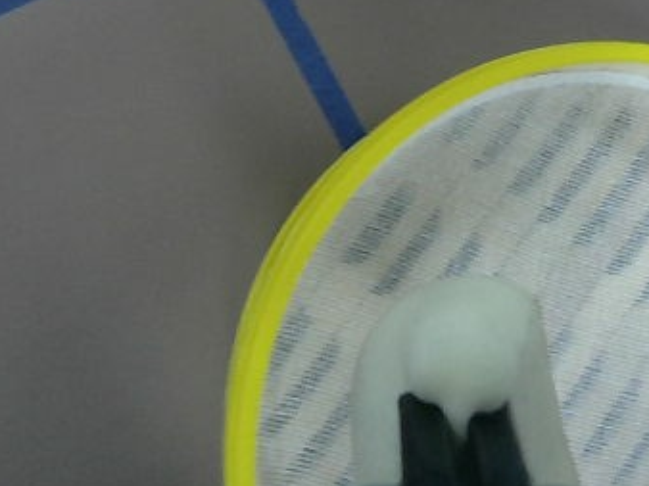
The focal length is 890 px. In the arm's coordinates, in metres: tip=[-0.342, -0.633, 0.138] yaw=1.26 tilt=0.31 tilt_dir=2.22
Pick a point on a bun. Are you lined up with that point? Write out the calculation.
Bun: pixel (459, 344)
Where the gripper would land: (358, 375)
Error right in the picture ≈ -0.002 m
Error up in the picture ≈ 0.020 m
Picture right, in the arm's axes = (cos(yaw), sin(yaw)) = (cos(1.26), sin(1.26)) = (0.306, 0.952)
Picture up, in the arm's axes = (-sin(yaw), cos(yaw)) = (-0.952, 0.306)
Move = error right · picture right + error up · picture up = -0.002 · (0.306, 0.952) + 0.020 · (-0.952, 0.306) = (-0.020, 0.004) m
Target = tip + move = (-0.342, -0.633) + (-0.020, 0.004) = (-0.362, -0.629) m
Length of the move = √((-0.020)² + 0.004²) = 0.02040 m
Lined up (within 0.02 m)? 0.02040 ≥ 0.02, so no
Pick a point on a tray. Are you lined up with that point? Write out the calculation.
Tray: pixel (279, 264)
Where the gripper would land: (358, 375)
Error right in the picture ≈ -0.027 m
Error up in the picture ≈ 0.033 m
Picture right, in the arm's axes = (cos(yaw), sin(yaw)) = (cos(1.26), sin(1.26)) = (0.306, 0.952)
Picture up, in the arm's axes = (-sin(yaw), cos(yaw)) = (-0.952, 0.306)
Move = error right · picture right + error up · picture up = -0.027 · (0.306, 0.952) + 0.033 · (-0.952, 0.306) = (-0.040, -0.016) m
Target = tip + move = (-0.342, -0.633) + (-0.040, -0.016) = (-0.382, -0.649) m
Length of the move = √((-0.040)² + (-0.016)²) = 0.043 m
Lined up (within 0.02 m)? 0.043 ≥ 0.02, so no
